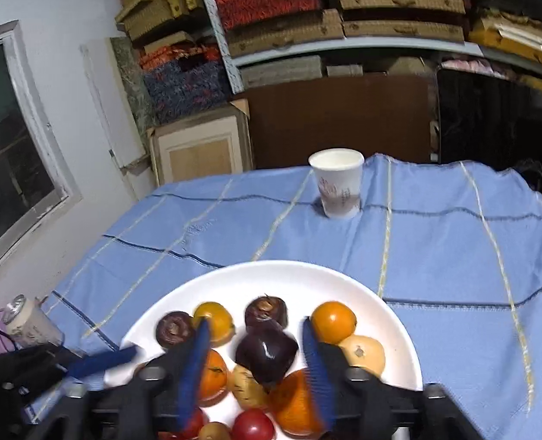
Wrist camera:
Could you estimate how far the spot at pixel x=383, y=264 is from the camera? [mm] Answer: about 282 mm
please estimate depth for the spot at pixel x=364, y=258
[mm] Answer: about 297 mm
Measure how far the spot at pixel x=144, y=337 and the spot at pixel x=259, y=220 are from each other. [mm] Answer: about 244 mm
